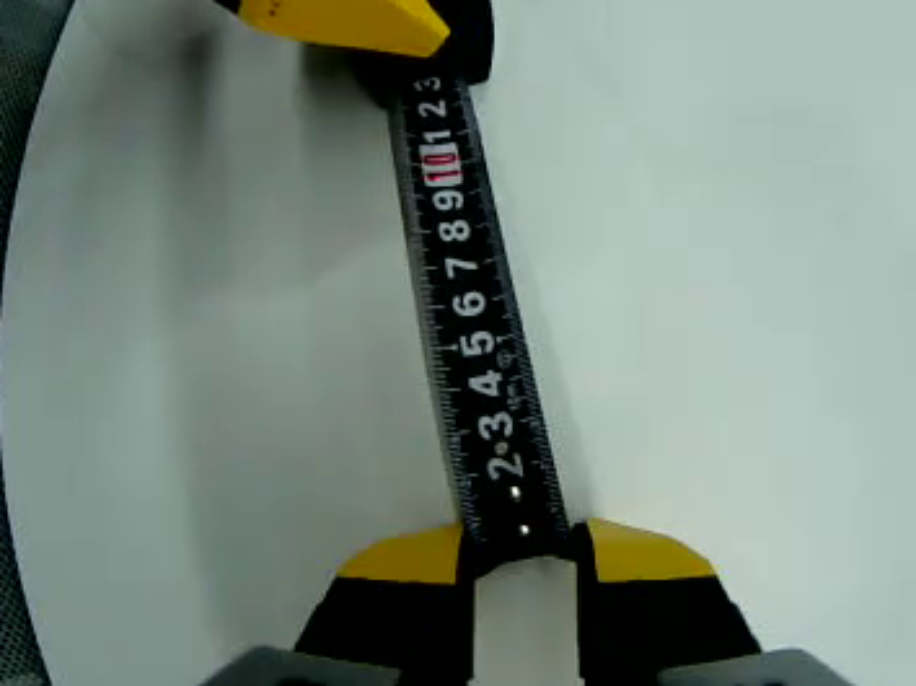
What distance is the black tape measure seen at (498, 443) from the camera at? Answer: Close to 116 mm.
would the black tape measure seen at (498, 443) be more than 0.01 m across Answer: Yes
